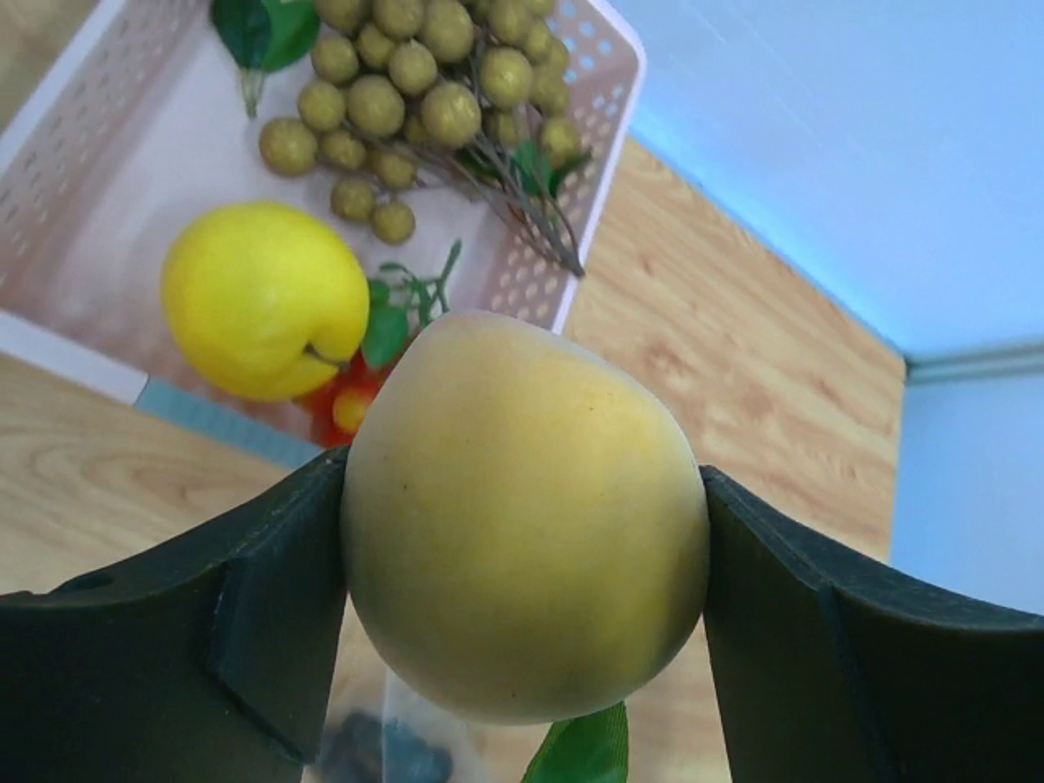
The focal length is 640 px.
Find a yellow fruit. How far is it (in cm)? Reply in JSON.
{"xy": [527, 529], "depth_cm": 10.3}
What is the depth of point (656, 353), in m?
0.470
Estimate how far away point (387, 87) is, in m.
0.297
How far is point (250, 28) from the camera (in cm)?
30.7
